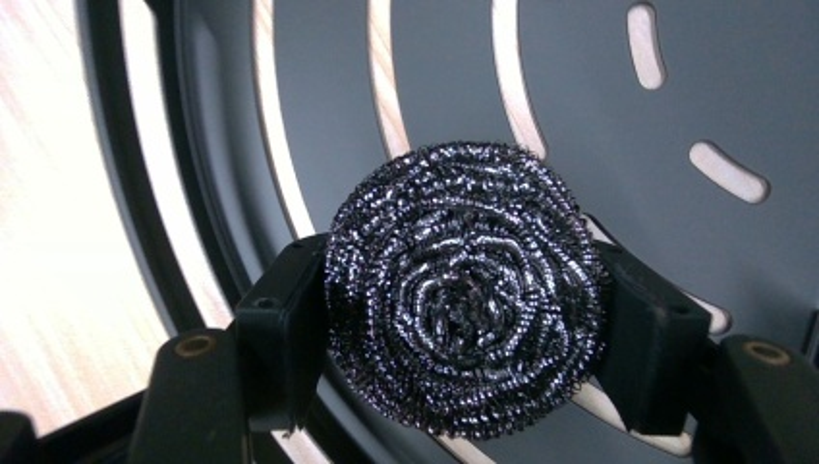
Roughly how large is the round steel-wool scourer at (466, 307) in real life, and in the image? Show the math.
Physical span ~ 5.0 cm
Edge pixels: (466, 144), (466, 435)
Span in the image = 435 - 144 = 291 px
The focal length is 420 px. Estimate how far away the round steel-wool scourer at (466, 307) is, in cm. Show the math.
Distance from the camera = focal length * physical span / span in the image = 420 * 5.0 / 291 = 7.2 cm
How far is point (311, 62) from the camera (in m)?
0.142
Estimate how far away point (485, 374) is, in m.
0.068
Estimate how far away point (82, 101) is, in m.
0.156
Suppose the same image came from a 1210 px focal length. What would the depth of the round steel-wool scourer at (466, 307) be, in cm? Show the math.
Distance from the camera = focal length * physical span / span in the image = 1210 * 5.0 / 291 = 20.8 cm
